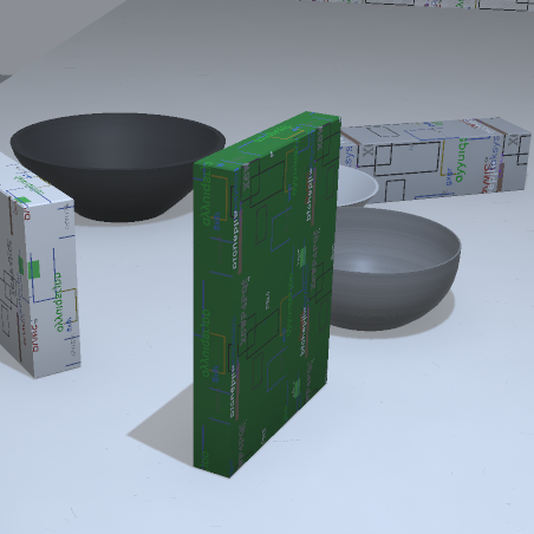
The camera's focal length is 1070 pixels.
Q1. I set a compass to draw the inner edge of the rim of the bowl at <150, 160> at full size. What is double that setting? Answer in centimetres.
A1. 16.4

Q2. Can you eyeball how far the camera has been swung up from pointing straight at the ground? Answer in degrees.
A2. 68

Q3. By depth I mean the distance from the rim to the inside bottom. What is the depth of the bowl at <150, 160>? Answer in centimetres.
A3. 5.1

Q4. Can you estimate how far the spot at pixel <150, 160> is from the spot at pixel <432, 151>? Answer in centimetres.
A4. 24.8

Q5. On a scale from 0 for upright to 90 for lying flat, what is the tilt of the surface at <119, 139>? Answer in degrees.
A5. 36

